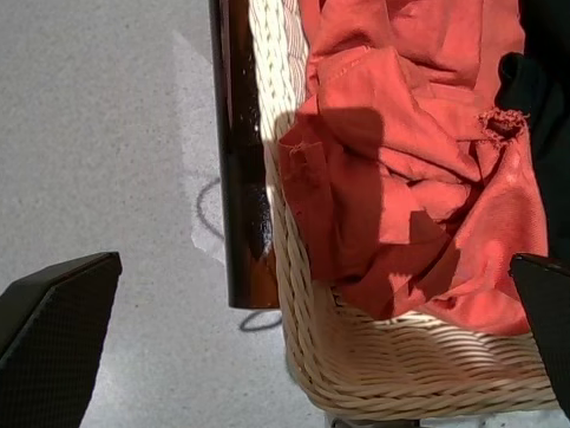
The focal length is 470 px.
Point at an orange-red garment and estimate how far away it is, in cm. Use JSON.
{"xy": [410, 183], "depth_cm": 23.7}
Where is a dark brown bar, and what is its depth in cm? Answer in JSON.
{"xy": [251, 281], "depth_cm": 27.2}
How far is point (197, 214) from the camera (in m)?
0.604
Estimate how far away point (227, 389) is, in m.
0.637
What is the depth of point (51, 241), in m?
0.615
